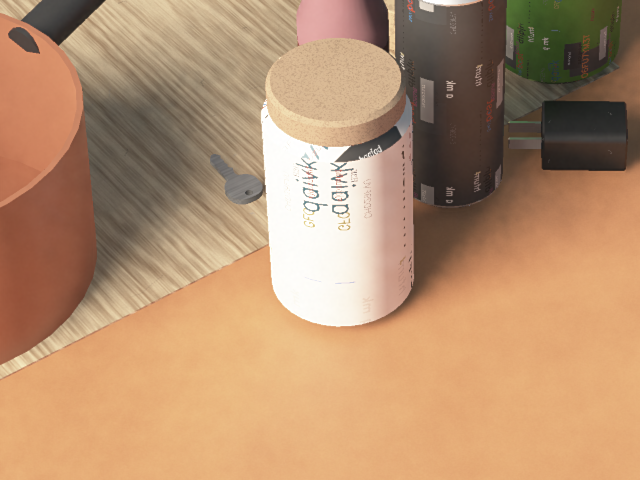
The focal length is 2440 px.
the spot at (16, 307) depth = 112.5 centimetres
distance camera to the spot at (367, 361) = 113.7 centimetres
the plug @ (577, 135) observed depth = 121.4 centimetres
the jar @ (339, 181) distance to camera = 108.4 centimetres
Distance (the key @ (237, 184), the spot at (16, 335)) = 15.2 centimetres
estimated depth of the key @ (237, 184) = 122.4 centimetres
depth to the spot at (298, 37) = 118.7 centimetres
